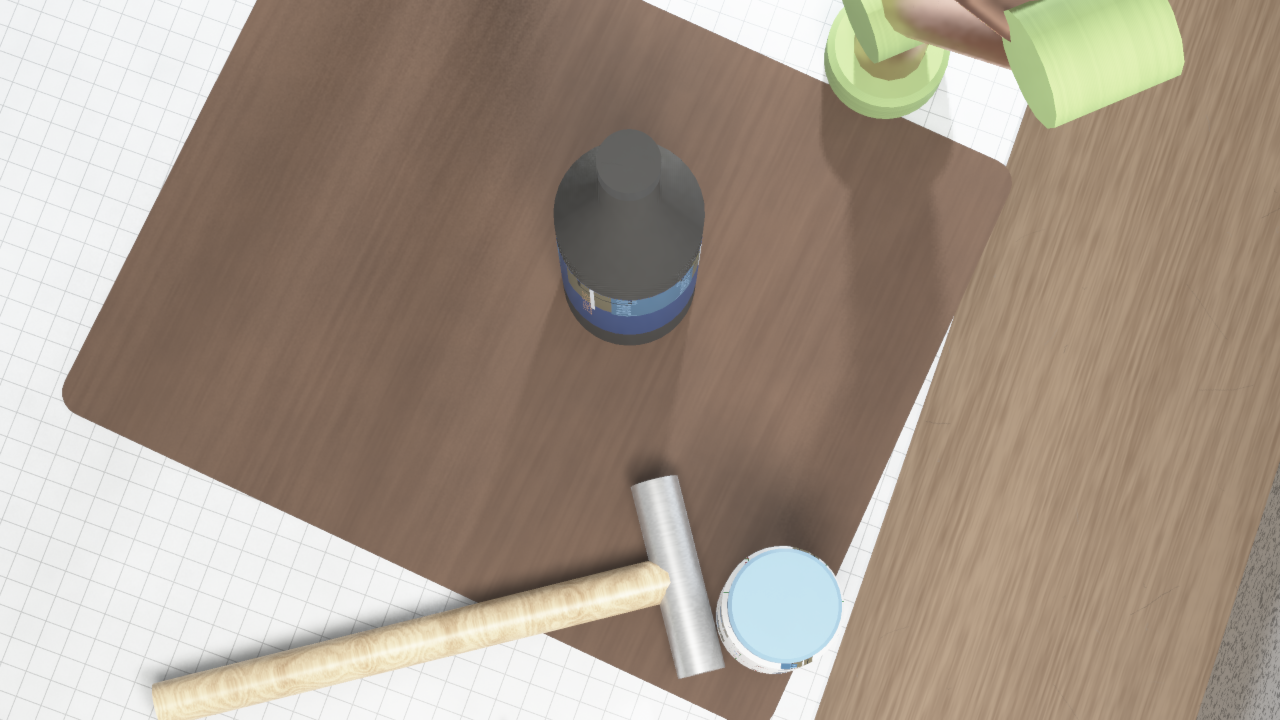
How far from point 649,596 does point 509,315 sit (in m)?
0.182

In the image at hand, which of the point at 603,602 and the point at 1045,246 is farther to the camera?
the point at 1045,246

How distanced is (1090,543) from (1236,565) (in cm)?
11.8

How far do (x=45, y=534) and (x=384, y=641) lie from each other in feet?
0.675

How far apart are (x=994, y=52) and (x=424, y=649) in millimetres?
487

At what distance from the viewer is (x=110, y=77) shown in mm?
1474

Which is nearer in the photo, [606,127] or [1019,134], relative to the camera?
[606,127]

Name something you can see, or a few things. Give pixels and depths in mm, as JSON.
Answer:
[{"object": "bottle", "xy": [629, 238], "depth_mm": 1230}]

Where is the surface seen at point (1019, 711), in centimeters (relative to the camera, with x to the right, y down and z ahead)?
(30.1, 27.9, 201.7)

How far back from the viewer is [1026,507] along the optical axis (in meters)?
2.042

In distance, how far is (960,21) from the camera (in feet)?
3.850

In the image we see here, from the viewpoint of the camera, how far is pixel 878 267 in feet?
4.784

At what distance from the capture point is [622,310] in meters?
1.334

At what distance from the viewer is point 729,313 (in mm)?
1454

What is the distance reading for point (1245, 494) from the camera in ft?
6.705

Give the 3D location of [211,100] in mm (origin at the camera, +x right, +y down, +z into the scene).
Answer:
(-248, -150, 1472)

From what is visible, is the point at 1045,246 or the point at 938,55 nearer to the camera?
the point at 938,55

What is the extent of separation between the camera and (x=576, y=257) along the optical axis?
126.3 centimetres
